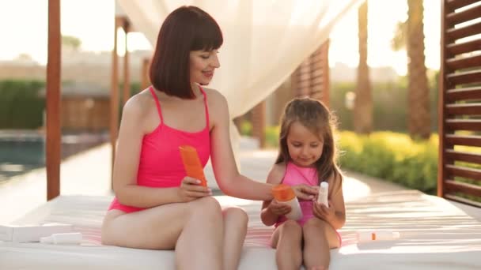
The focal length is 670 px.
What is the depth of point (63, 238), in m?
2.469
